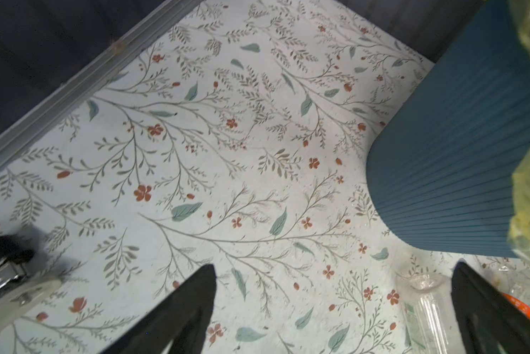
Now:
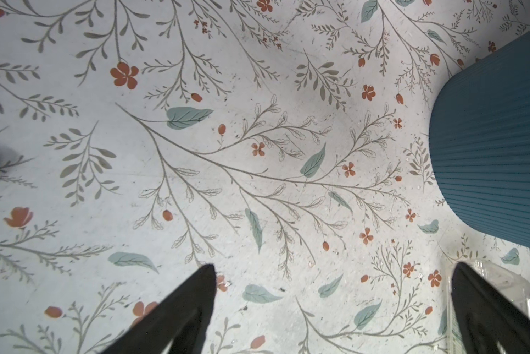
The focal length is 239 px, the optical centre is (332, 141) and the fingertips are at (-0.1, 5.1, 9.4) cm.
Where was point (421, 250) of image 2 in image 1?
[377, 275]
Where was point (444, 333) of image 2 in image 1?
[410, 345]
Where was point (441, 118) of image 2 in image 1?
[373, 168]
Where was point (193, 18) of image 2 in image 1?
[185, 145]
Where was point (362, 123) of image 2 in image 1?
[312, 186]
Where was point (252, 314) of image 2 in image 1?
[244, 351]
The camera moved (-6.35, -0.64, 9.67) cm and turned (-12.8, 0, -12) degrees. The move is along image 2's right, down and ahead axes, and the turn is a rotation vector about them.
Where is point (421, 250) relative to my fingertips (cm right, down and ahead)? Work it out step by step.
Match in image 1: (377, 275)
Lens distortion: small
Without the rotation = (377, 275) rotated by (12.8, 0, 12) degrees = (352, 218)
Shift in x = 352 - 421 = -69 px
Pixels from centre = 352 - 332 = 20 px
Depth = (focal length × move right - pixels from centre × move ahead) / shift = (239 × (-6.35) - 20 × 9.67) / (-69) = (-1517.65 - 193.4) / (-69) = -1711.05 / (-69) = 24.8 cm
Right of the camera ≈ 9.2 cm
Down from the camera ≈ 10.5 cm
Offset = (right, down, depth) - fingertips = (9.2, 10.5, 24.8) - (-0.1, 5.1, 9.4) = (9.3, 5.4, 15.4) cm
Between the fingers? no
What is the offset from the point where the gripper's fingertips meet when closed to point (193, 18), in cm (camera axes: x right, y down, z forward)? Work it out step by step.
Match in image 1: (185, 145)
Lens distortion: small, but non-square pixels can throw off triangulation
Depth ≈ 20.2 cm
Right of the camera ≈ -11.8 cm
Down from the camera ≈ -9.7 cm
Offset = (right, down, depth) - fingertips = (-11.8, -9.7, 20.2) - (-0.1, 5.1, 9.4) = (-11.7, -14.8, 10.8) cm
Between the fingers? no
